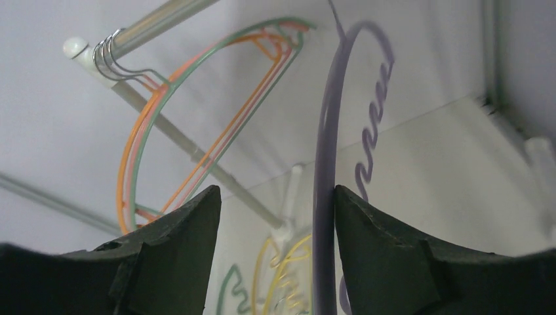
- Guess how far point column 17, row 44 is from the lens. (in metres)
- Roughly 0.522 m.
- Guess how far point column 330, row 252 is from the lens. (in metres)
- Roughly 0.132 m.
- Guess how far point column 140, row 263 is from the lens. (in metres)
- Roughly 0.062 m.
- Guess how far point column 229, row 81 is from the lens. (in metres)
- Roughly 0.607 m.
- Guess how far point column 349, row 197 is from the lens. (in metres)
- Roughly 0.123 m.
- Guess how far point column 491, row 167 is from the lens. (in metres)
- Roughly 0.543 m.
